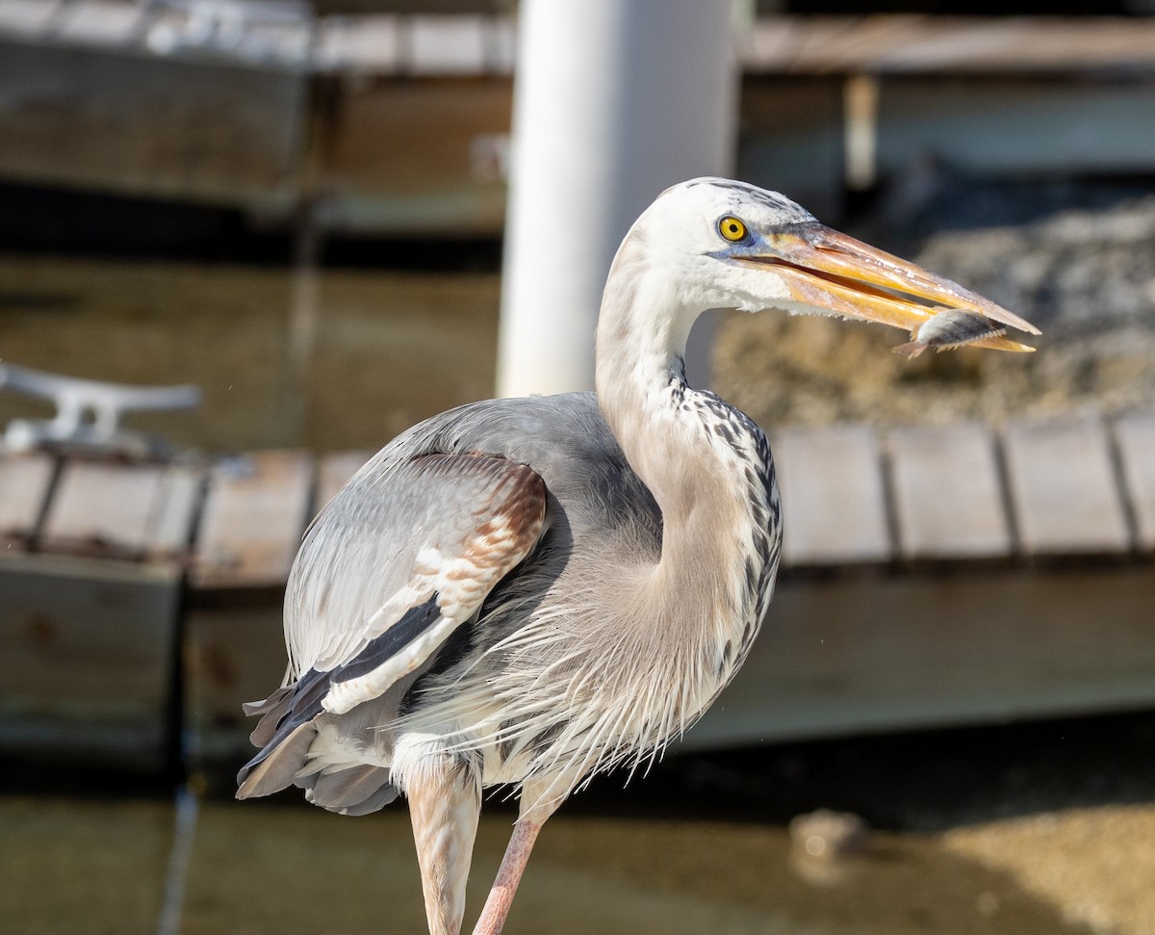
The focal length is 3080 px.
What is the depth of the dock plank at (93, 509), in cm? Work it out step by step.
Edges: (48, 509), (152, 509)
True size ≈ 25.0 cm
Size in pixels = 152 - 48 = 104 px
Distance = focal length · true size / size in pixels = 3080 · 25.0 / 104 = 740.4 cm
